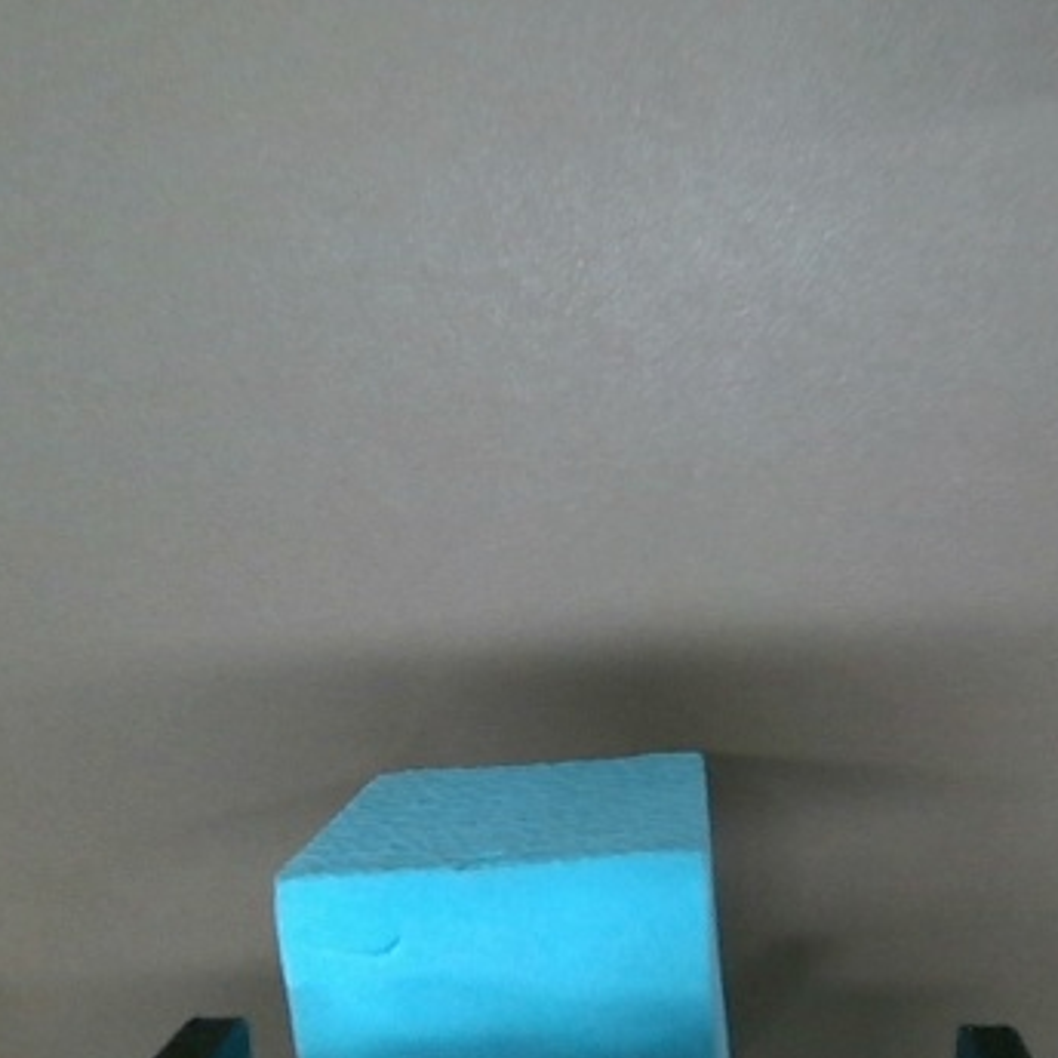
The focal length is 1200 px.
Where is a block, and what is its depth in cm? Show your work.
Pixel: (493, 927)
Edge pixels: (296, 1048), (722, 1017)
Apparent size = sqrt((722 - 296)^2 + (1048 - 1017)^2) = 427 px
Actual size: about 5.5 cm
Depth = focal length * actual size / apparent size = 1200 * 5.5 / 427 = 15.5 cm
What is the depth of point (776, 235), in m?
0.204
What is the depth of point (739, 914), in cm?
21.5
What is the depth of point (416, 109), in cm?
20.1
